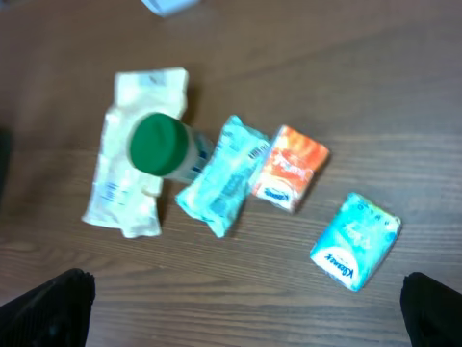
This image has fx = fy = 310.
Tell me how wide the teal packet located at x=350, y=249 is. 5.4 centimetres
Does a 6.7 centimetres opening suffice to grasp the orange packet located at x=297, y=155 across its width? Write 1 for yes and 0 for no. 1
How far does the orange packet located at x=297, y=155 lie from the point of view of this shot? 30.4 centimetres
